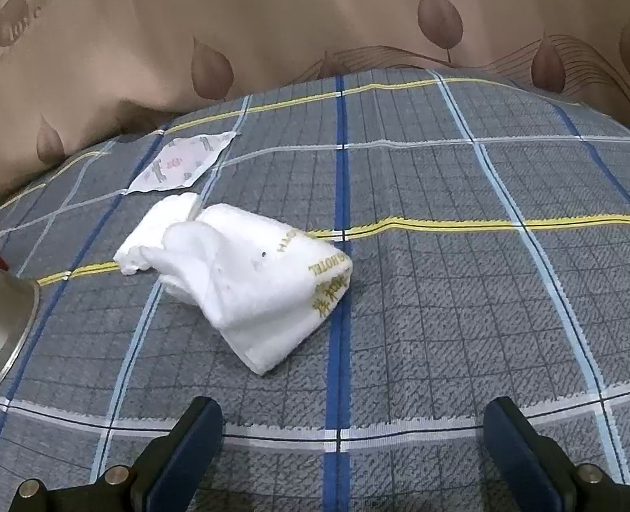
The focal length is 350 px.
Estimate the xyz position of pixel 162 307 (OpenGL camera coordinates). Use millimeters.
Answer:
(-82, -25, -175)

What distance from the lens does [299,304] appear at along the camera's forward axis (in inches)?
5.27

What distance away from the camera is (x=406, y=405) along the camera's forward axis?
114 millimetres

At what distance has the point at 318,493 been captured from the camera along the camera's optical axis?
96mm

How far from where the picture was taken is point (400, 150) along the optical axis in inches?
9.97

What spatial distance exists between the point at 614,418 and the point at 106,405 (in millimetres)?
219

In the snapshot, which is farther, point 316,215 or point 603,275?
point 316,215

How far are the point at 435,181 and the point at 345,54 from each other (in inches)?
9.28

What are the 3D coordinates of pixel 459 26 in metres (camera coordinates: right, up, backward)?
(0.159, 0.282, -0.332)

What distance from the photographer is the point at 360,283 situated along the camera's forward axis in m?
0.162

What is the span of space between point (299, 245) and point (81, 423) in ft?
0.451

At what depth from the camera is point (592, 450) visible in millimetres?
81

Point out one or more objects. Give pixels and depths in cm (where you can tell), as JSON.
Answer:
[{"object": "flat printed sachet", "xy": [183, 163], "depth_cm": 28.6}, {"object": "beige curtain", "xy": [298, 0]}, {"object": "white hotel towel", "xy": [252, 275], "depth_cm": 13.0}, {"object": "smaller white cloth", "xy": [157, 235]}]

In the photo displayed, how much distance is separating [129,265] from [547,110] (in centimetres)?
36.8

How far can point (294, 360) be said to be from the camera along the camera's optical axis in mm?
137

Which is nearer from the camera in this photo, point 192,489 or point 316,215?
point 192,489

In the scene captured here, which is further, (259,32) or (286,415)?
(259,32)

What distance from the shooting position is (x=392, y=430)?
10.7 centimetres
